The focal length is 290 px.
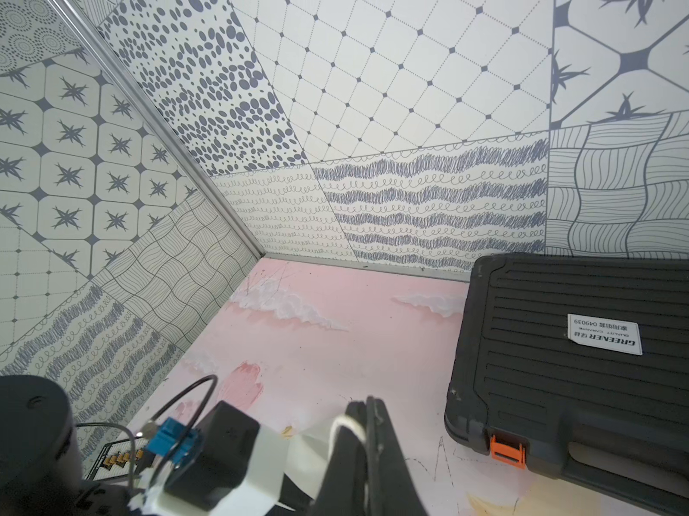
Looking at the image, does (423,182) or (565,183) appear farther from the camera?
(423,182)

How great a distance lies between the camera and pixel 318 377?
1.846 ft

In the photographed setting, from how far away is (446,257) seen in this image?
1.933ft

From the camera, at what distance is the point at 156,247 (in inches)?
30.05

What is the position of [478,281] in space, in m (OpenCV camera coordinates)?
(0.219, 0.035, 0.459)

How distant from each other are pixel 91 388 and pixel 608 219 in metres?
1.027

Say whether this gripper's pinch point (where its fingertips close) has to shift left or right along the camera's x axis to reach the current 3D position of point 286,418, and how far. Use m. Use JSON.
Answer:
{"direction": "left", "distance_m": 0.109}

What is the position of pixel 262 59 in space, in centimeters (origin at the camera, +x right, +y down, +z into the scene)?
(-13.3, -30.4, 47.8)

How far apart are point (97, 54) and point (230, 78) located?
1.107ft

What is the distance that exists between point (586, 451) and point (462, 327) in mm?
182

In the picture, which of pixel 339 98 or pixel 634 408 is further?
pixel 339 98

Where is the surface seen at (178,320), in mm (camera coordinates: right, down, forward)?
(-448, 159, 820)

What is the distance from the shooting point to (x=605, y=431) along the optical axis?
0.288 metres

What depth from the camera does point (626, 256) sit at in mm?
407

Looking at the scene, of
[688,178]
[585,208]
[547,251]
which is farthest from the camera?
[547,251]

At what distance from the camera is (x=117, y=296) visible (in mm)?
706

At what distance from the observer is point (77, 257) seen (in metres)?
0.644

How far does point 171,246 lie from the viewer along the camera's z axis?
2.594 feet

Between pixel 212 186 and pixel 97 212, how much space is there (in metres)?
0.259

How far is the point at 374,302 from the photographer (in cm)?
62.8

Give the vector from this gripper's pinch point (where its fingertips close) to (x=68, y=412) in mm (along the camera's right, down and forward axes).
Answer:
(-146, 24, 61)

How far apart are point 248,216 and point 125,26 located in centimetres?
44.7

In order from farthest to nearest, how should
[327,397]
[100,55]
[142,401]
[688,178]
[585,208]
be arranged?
[142,401]
[100,55]
[327,397]
[585,208]
[688,178]

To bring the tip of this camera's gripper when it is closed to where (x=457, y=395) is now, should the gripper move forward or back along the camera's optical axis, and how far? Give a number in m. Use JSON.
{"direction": "forward", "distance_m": 0.265}

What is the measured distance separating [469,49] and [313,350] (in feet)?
1.773

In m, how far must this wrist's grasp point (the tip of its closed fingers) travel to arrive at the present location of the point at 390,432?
0.019

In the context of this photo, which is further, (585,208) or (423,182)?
(423,182)
